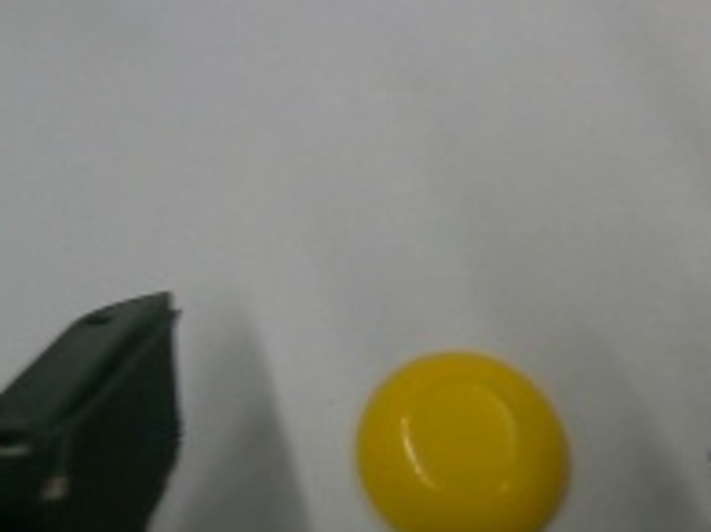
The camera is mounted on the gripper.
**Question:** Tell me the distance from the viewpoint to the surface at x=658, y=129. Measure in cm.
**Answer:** The surface at x=658, y=129 sits about 14.2 cm away.

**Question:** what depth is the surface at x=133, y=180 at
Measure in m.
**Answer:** Looks like 0.138 m.

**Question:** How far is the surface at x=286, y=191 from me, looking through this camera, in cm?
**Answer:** Close to 13.6 cm.

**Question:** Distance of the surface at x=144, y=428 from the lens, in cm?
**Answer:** Depth: 8.1 cm.

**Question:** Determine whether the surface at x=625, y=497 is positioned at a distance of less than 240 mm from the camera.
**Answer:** Yes.

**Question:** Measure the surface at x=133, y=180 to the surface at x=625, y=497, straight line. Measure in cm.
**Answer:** Straight line: 9.4 cm.

